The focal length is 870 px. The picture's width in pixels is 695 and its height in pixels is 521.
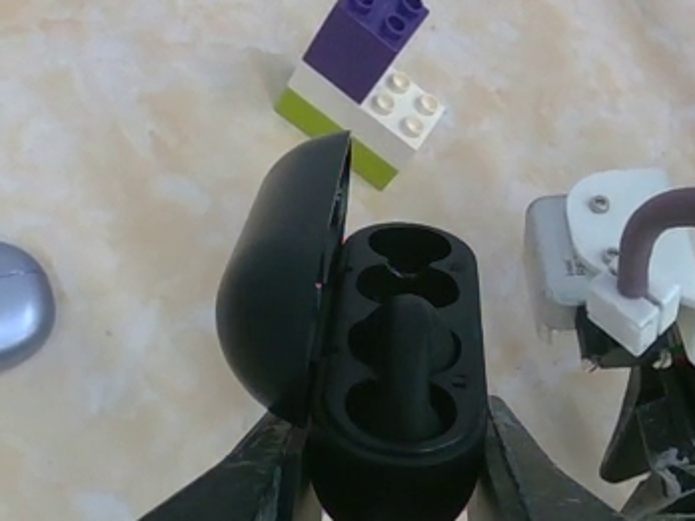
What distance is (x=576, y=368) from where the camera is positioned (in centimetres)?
41.7

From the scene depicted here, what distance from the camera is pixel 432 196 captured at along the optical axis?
0.427 metres

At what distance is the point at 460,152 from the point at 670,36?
0.702ft

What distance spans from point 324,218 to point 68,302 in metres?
0.238

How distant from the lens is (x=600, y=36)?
0.534 m

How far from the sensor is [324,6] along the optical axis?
0.452 m

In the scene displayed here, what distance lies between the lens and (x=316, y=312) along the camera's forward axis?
110mm

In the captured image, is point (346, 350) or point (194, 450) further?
point (194, 450)

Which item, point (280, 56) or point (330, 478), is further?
point (280, 56)

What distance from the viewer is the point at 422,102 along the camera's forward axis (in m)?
0.392

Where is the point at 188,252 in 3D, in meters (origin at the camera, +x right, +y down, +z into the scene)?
(-0.065, -0.003, 0.363)

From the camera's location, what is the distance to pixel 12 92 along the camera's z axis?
36.2 centimetres

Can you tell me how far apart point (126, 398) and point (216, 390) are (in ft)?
0.114

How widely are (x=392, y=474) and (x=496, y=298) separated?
318 millimetres

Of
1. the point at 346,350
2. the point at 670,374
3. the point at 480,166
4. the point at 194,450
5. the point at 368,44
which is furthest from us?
the point at 480,166

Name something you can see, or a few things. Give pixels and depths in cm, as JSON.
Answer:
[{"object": "black oval plastic charging case", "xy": [400, 350], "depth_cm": 11.6}]

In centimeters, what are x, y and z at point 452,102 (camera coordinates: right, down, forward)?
(5.6, -8.3, 45.9)

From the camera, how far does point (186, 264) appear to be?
1.182 ft
